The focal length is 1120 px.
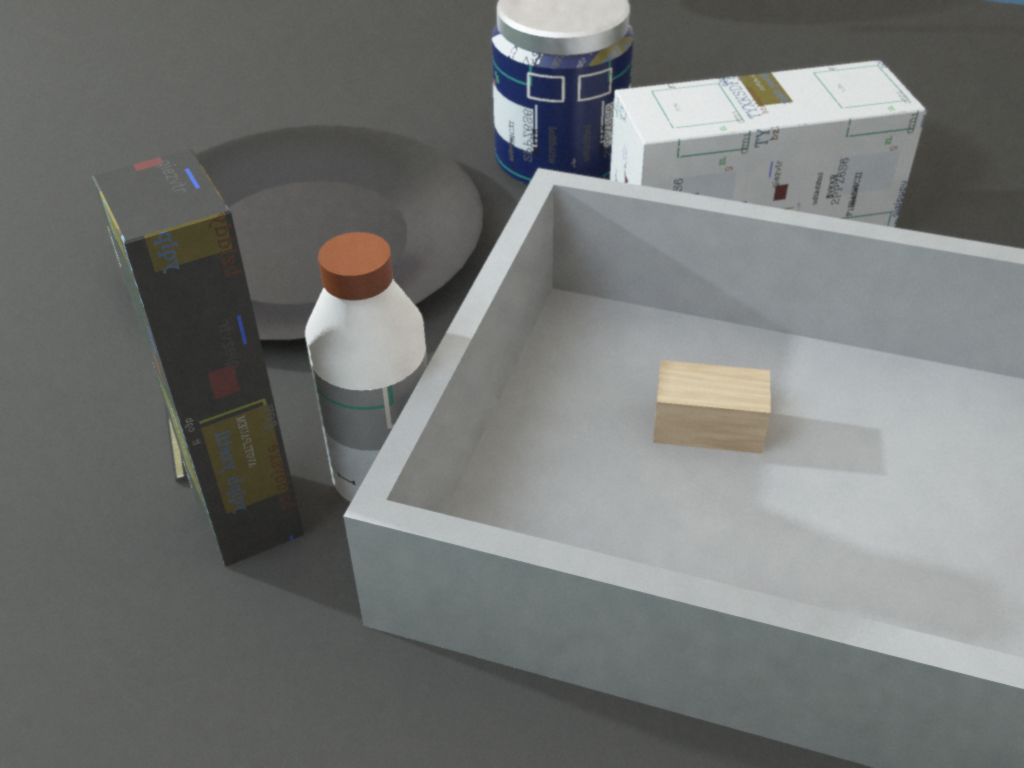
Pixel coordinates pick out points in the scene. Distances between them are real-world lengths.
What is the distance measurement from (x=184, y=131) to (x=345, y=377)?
1.297 feet

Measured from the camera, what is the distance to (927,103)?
2.650 feet

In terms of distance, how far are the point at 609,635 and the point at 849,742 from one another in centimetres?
10.2

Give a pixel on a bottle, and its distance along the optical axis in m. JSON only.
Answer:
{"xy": [361, 353], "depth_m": 0.473}

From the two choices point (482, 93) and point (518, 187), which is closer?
point (518, 187)

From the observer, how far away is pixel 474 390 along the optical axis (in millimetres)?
537

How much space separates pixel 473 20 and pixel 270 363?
1.398 feet

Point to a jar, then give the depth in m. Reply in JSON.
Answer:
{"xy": [558, 84], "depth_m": 0.673}

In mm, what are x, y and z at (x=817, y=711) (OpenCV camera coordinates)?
(117, 125, 426)

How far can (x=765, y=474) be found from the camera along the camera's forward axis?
547mm

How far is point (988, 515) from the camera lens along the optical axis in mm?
527

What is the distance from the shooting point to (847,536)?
519 mm

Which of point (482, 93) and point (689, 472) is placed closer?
point (689, 472)

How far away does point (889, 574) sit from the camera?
50.3 centimetres

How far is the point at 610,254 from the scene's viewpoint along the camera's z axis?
62.5cm

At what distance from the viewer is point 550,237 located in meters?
0.624

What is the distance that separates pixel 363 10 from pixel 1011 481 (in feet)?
2.110

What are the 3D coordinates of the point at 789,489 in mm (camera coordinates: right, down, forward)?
(134, 51, 540)

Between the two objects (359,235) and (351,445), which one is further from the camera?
(351,445)
